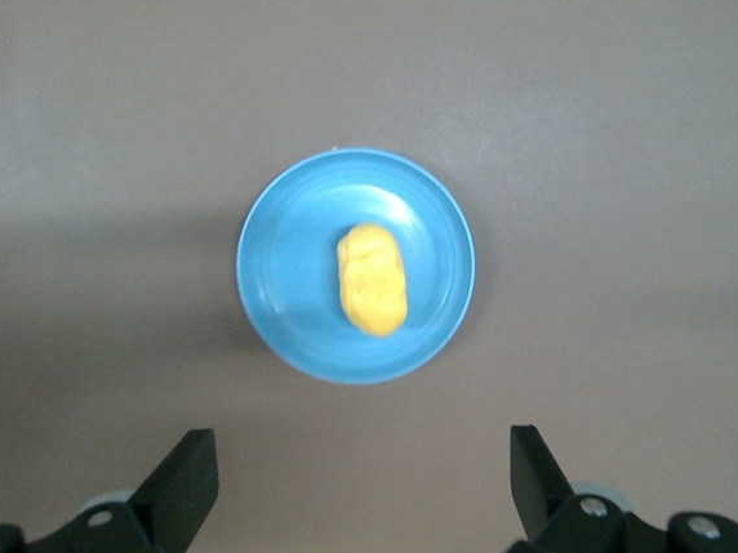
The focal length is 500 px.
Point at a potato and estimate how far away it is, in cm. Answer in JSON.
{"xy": [372, 279], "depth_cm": 38.3}
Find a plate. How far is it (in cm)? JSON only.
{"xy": [285, 306], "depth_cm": 43.0}
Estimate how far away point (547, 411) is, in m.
0.46
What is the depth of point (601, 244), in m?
0.44
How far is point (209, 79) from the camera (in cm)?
41.5
